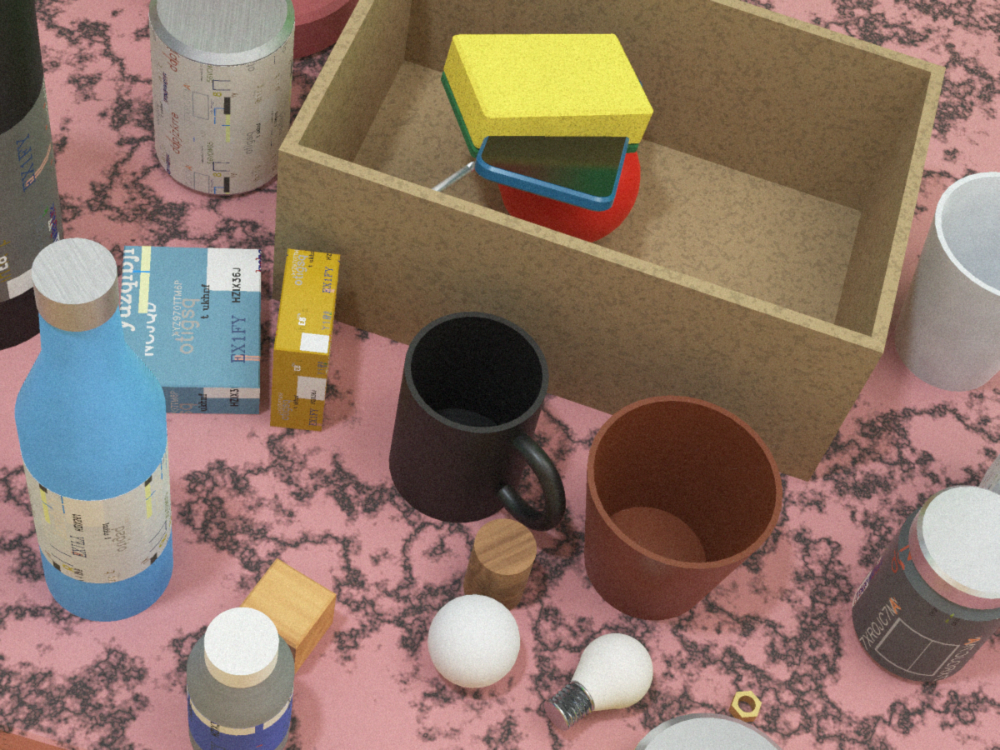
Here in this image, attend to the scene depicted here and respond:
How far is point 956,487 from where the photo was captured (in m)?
0.769

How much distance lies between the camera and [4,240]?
783mm

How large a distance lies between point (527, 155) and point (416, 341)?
0.372 ft

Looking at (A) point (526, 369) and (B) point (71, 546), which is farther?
(A) point (526, 369)

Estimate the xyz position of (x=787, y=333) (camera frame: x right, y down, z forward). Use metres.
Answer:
(0.136, -0.019, 0.784)

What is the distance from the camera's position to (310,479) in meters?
0.832

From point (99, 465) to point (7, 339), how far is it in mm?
211

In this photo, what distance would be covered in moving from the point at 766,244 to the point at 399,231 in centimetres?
24.8

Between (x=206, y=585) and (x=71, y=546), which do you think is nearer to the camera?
(x=71, y=546)

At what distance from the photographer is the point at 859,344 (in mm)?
775

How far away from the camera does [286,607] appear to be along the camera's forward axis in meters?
0.756

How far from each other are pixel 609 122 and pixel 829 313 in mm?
182

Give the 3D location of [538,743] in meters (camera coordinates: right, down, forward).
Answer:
(0.018, 0.171, 0.771)

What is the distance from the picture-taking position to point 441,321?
2.595 feet

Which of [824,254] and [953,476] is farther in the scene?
[824,254]

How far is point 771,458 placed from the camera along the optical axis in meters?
0.778

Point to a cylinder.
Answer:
(501,562)

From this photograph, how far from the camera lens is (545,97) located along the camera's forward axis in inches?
32.88

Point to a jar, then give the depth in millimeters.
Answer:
[934, 587], 750 millimeters
